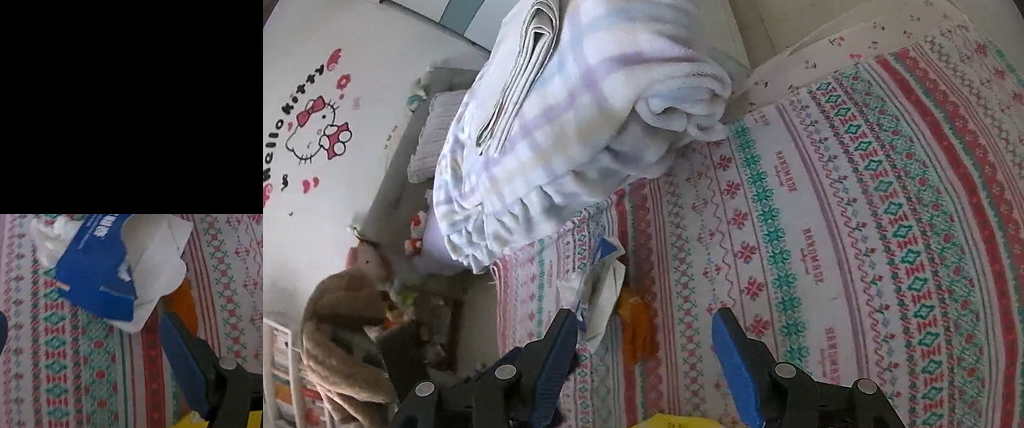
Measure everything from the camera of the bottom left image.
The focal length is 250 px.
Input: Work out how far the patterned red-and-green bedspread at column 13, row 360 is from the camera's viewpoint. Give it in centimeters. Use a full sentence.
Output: The depth of the patterned red-and-green bedspread at column 13, row 360 is 16.0 cm.
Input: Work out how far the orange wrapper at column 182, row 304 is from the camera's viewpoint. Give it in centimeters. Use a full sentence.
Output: The depth of the orange wrapper at column 182, row 304 is 17.8 cm.
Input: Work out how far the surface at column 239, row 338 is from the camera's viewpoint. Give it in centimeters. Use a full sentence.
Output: The depth of the surface at column 239, row 338 is 17.8 cm.
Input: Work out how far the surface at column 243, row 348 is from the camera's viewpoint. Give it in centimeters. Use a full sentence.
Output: The depth of the surface at column 243, row 348 is 17.8 cm.
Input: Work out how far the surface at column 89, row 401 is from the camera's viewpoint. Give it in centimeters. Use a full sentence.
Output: The depth of the surface at column 89, row 401 is 16.2 cm.
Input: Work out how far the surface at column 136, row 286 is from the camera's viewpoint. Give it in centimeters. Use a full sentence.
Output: The depth of the surface at column 136, row 286 is 14.4 cm.
